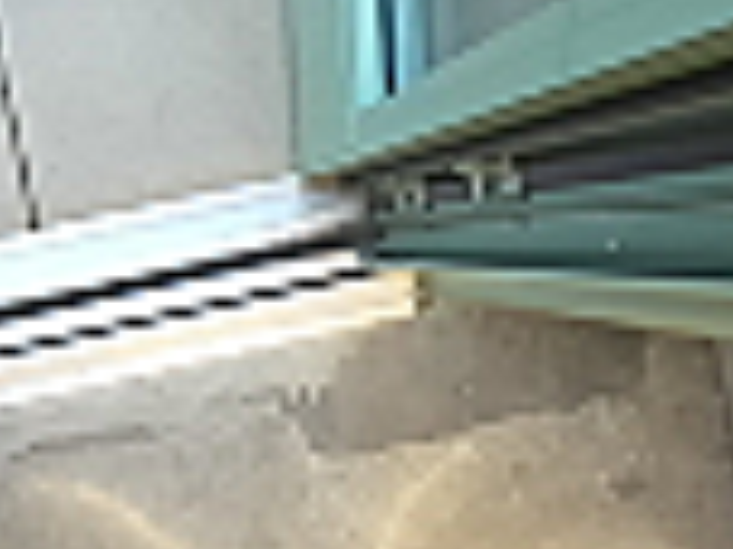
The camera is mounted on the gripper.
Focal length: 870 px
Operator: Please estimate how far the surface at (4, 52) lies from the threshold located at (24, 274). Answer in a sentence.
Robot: The surface at (4, 52) and the threshold located at (24, 274) sit about 26.7 cm from each other.
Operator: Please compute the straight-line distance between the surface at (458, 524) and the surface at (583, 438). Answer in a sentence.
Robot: The distance separating the surface at (458, 524) and the surface at (583, 438) is roughly 19.4 cm.
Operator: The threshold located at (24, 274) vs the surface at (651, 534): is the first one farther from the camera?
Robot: No
